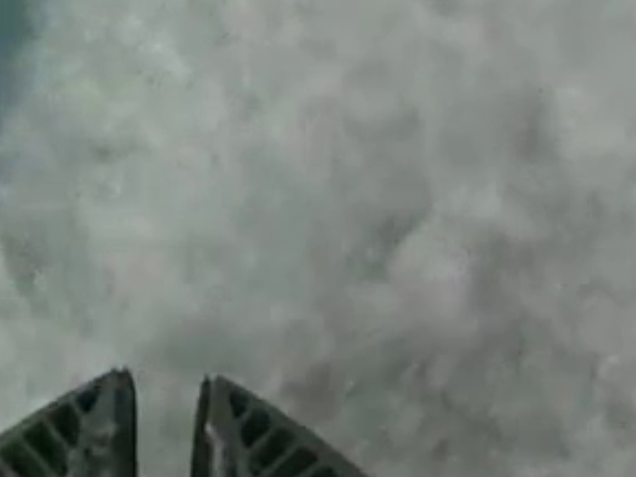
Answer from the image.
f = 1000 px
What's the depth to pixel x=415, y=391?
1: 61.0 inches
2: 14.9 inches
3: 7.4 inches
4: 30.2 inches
3: 7.4 inches
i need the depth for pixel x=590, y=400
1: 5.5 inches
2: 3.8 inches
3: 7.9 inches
3: 7.9 inches
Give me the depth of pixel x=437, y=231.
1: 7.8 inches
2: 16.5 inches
1: 7.8 inches
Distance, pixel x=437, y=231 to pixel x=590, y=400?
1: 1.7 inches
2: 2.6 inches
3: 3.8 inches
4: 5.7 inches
1: 1.7 inches
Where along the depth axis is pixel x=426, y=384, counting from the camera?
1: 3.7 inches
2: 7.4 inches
2: 7.4 inches
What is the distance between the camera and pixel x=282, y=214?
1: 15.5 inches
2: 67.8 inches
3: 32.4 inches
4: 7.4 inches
4: 7.4 inches
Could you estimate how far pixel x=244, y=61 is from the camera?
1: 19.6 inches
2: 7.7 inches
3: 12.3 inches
2: 7.7 inches
